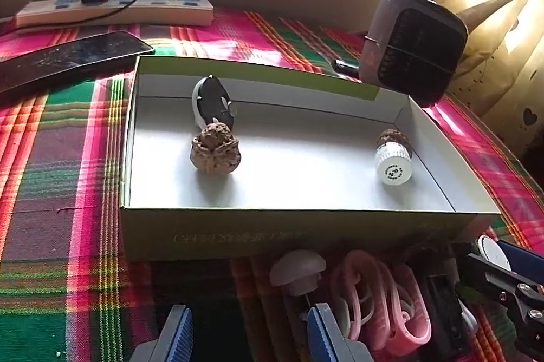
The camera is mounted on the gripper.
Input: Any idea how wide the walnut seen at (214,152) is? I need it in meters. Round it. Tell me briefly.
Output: 0.03m
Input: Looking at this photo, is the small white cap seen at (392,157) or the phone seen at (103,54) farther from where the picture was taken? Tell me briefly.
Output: My answer is the phone.
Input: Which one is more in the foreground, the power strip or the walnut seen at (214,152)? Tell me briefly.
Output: The walnut is closer to the camera.
